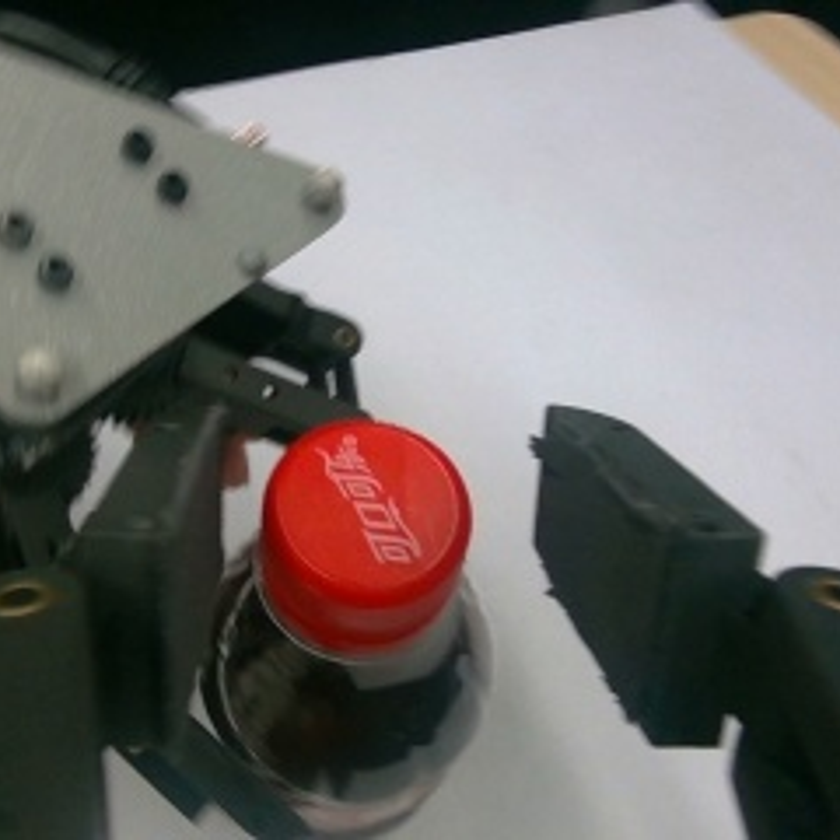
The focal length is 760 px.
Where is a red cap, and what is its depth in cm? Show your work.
Position in the image: (362, 498)
Endpoints: (367, 421), (367, 649)
Size in pixels = 649 - 421 = 228 px
Real size: about 3.4 cm
Depth = focal length * real size / size in pixels = 760 * 3.4 / 228 = 11.3 cm
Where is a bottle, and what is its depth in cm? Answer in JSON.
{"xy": [348, 670], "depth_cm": 12.6}
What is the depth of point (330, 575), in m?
0.105
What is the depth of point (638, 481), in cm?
8.0
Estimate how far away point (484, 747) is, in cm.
25.6
